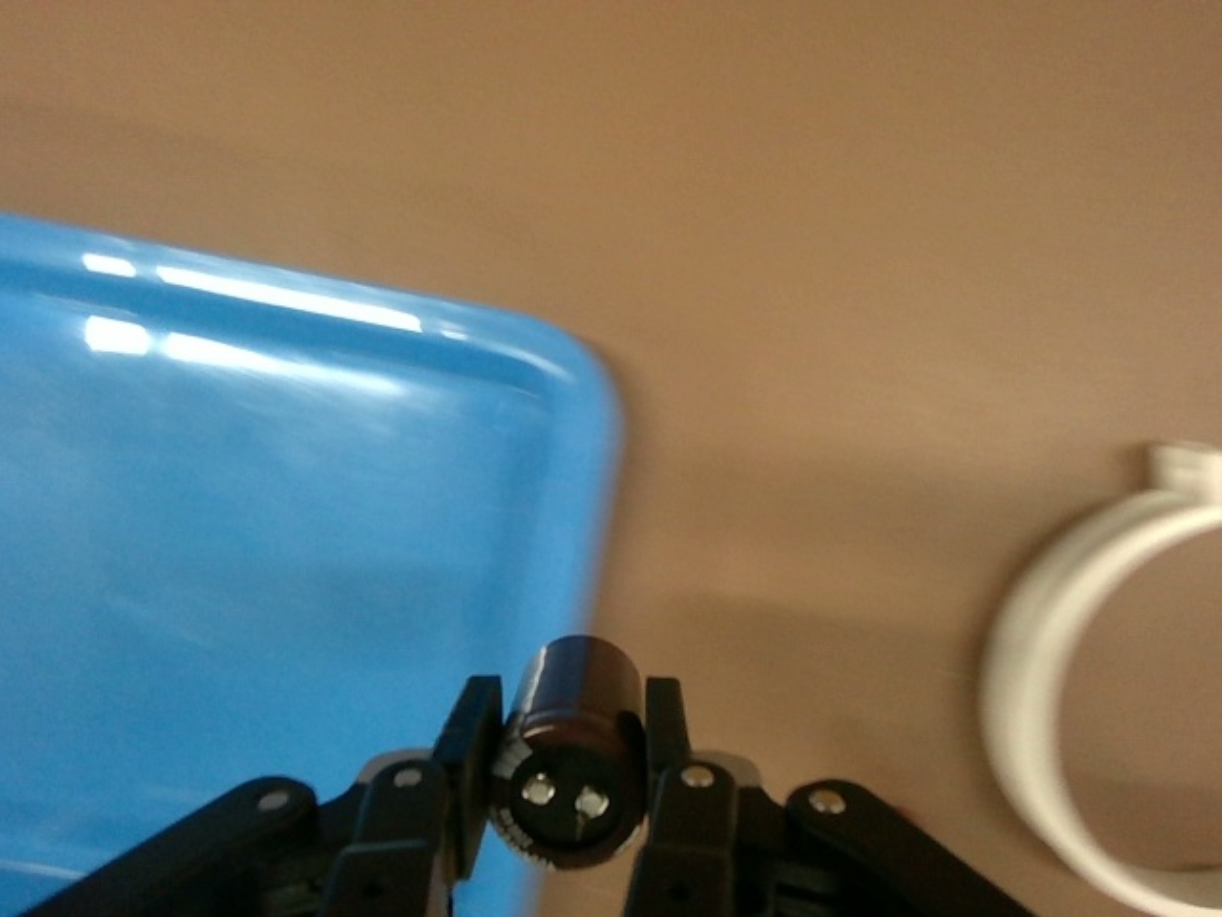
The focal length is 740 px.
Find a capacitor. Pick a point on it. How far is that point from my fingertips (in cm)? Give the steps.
Where the fingertips would meet: at (570, 746), depth ≈ 16.4 cm
Capacitor: at (566, 788), depth ≈ 12.9 cm
Forward = object depth - fingertip depth = 12.9 - 16.4 = -3.5 cm
Right of the fingertips ≈ 0.1 cm
Down from the fingertips ≈ -0.6 cm
Distance = sqrt(forward^2 + right^2 + down^2) = sqrt((-3.5)^2 + 0.1^2 + (-0.6)^2) = 3.6 cm
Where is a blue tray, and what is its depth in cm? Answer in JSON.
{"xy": [302, 501], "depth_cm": 27.3}
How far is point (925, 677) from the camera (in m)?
0.284
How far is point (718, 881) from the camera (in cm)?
8.7
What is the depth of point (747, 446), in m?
0.276
